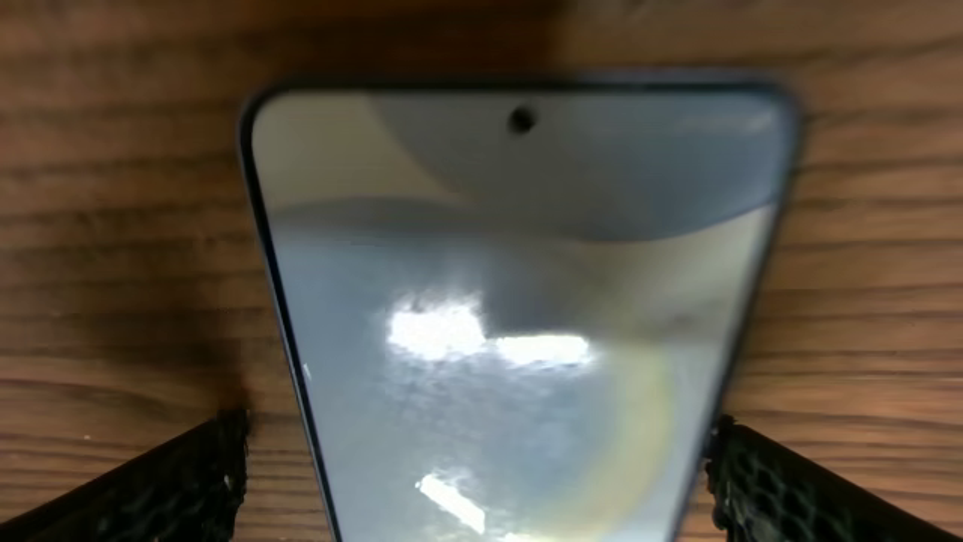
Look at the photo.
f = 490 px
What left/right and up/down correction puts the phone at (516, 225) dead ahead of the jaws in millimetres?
right 6 millimetres, up 47 millimetres
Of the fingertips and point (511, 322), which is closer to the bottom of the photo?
the fingertips
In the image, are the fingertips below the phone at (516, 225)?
yes
